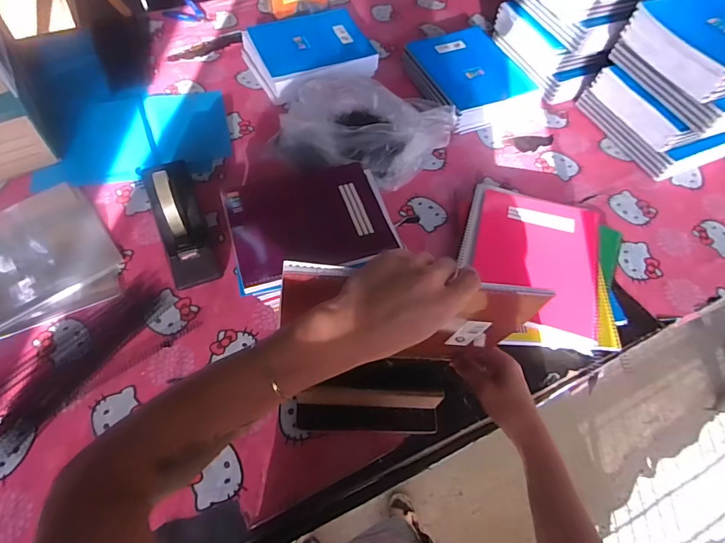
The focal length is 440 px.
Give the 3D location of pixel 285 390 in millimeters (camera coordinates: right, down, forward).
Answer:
(-60, 92, 333)

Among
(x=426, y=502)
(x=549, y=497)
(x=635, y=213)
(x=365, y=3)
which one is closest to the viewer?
(x=549, y=497)

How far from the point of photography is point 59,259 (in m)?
0.768

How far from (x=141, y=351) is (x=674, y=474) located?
1846 mm

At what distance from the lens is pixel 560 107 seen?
1.059 metres

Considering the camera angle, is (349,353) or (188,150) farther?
(188,150)

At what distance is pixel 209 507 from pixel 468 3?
1.384 m

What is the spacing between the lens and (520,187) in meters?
0.923

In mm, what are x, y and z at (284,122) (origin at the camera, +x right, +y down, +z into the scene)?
(-151, -288, 835)

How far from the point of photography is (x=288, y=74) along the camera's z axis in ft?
3.116

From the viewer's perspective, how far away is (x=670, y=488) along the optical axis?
159.7cm

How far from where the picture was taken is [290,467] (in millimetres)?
591

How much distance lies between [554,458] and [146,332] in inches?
23.18

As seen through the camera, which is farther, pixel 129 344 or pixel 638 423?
pixel 638 423

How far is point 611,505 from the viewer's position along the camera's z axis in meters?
1.538

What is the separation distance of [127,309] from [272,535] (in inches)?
15.84

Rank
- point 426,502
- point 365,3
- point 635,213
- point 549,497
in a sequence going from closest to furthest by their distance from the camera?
point 549,497 < point 635,213 < point 365,3 < point 426,502

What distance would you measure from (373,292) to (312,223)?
1.292 ft

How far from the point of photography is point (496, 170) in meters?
0.924

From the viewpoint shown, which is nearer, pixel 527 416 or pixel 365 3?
pixel 527 416

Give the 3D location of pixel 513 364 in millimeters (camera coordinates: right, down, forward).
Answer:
(181, 112, 537)

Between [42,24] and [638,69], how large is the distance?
7.906 ft

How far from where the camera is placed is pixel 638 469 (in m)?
1.602
